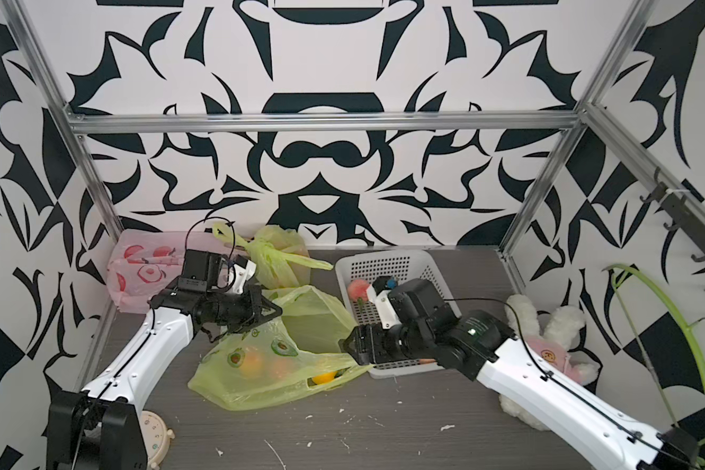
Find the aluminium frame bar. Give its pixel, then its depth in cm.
(258, 122), 95.9 cm
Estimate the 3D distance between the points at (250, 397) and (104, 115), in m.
0.732
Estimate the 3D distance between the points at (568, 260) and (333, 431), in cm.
72.3
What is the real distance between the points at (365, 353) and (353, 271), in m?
0.437
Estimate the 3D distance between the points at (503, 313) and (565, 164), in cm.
41.2
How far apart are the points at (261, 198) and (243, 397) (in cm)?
56.5
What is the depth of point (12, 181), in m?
0.790
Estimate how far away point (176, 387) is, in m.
0.925
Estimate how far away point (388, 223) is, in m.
1.213
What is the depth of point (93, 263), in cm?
110.0
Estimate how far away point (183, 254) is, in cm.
114.6
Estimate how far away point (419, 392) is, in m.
0.941
